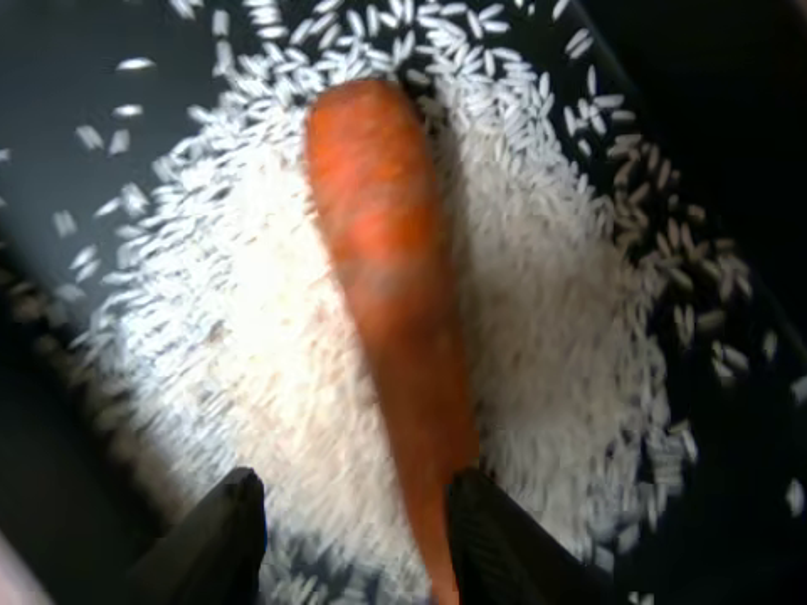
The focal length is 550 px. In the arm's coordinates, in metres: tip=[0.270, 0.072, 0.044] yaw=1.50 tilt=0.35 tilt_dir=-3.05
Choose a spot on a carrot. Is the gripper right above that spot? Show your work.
Carrot: at (369, 158)
Where the gripper would land: (356, 409)
Error right in the picture ≈ 0.003 m
Error up in the picture ≈ 0.061 m
Picture right, in the arm's axes = (cos(yaw), sin(yaw)) = (cos(1.50), sin(1.50)) = (0.071, 0.997)
Picture up, in the arm's axes = (-sin(yaw), cos(yaw)) = (-0.997, 0.071)
Move = error right × picture right + error up × picture up = 0.003 × (0.071, 0.997) + 0.061 × (-0.997, 0.071) = (-0.061, 0.007) m
Target = tip + move = (0.270, 0.072) + (-0.061, 0.007) = (0.209, 0.079) m
Length of the move = √((-0.061)² + 0.007²) = 0.061 m
Lined up (within 0.02 m)? 0.061 ≥ 0.02, so no
